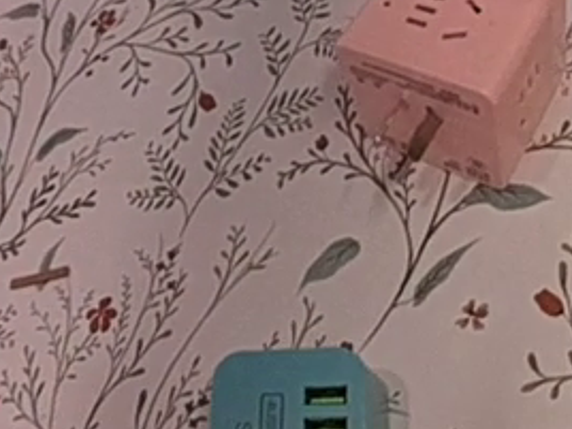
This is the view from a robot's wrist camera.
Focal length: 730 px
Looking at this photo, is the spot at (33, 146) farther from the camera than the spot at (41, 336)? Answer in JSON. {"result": true}
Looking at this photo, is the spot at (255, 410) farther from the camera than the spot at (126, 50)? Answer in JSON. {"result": false}
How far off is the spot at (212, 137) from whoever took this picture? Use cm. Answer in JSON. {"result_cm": 30.5}
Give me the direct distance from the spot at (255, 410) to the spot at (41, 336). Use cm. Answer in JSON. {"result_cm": 11.7}
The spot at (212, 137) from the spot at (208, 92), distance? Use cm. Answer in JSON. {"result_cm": 2.5}
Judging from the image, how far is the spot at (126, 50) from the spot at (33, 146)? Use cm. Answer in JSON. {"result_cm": 6.6}
